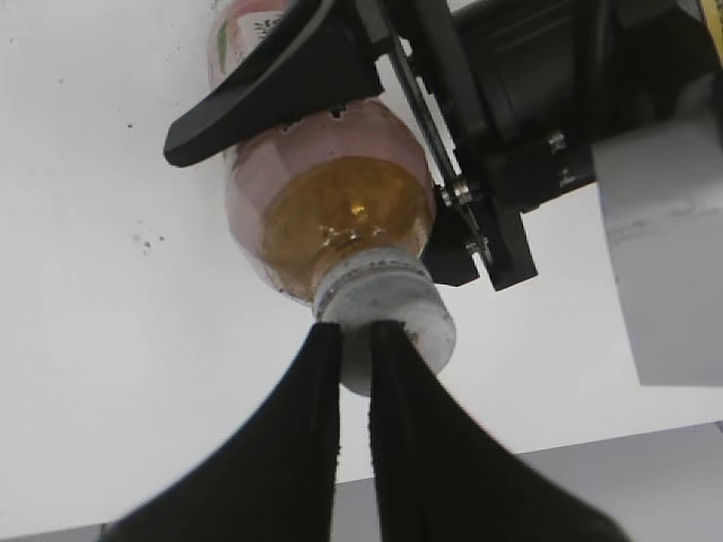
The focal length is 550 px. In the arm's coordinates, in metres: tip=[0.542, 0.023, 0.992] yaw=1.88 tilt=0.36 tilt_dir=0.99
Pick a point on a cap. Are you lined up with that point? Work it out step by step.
Cap: at (390, 317)
Going straight down, the gripper lands at: (359, 366)
Offset right in the picture ≈ 0.006 m
Offset up in the picture ≈ 0.013 m
Picture right, in the arm's axes = (cos(yaw), sin(yaw)) = (cos(1.88), sin(1.88)) = (-0.304, 0.953)
Picture up, in the arm's axes = (-sin(yaw), cos(yaw)) = (-0.953, -0.304)
Move = offset right × picture right + offset up × picture up = 0.006 × (-0.304, 0.953) + 0.013 × (-0.953, -0.304) = (-0.014, 0.002) m
Goal = tip + move = (0.542, 0.023) + (-0.014, 0.002) = (0.528, 0.025) m
Length of the move = √((-0.014)² + 0.002²) = 0.014 m
Lined up (within 0.02 m)? 0.014 < 0.02, so yes
